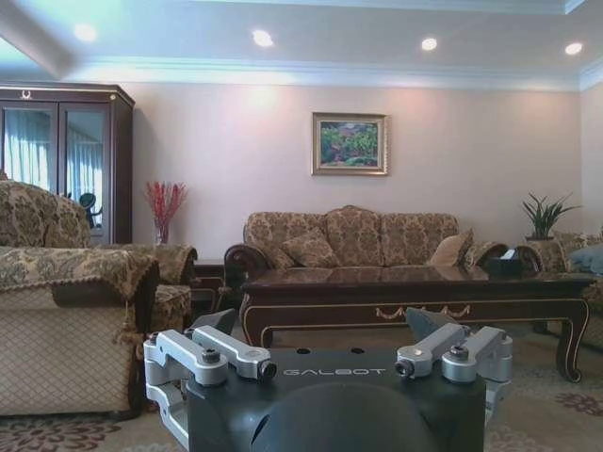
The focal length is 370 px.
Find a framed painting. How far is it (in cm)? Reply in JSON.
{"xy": [349, 143], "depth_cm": 389.2}
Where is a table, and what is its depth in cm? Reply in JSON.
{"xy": [415, 297], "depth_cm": 175.2}
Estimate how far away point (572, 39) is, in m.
3.431
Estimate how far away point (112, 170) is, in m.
3.304
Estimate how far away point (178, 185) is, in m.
3.713
